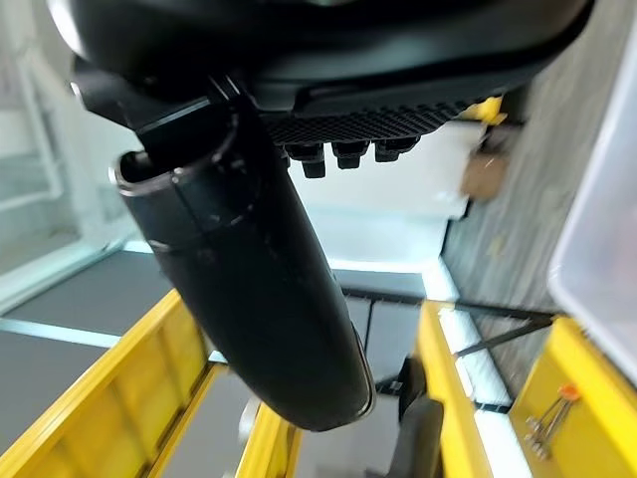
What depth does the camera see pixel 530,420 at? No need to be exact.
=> 90 centimeters
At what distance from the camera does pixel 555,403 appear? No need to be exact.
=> 80 centimeters
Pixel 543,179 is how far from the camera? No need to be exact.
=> 118 centimeters
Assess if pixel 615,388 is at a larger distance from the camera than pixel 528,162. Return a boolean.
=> False
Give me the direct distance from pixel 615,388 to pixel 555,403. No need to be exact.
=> 19 centimeters
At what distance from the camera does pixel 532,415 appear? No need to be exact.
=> 90 centimeters
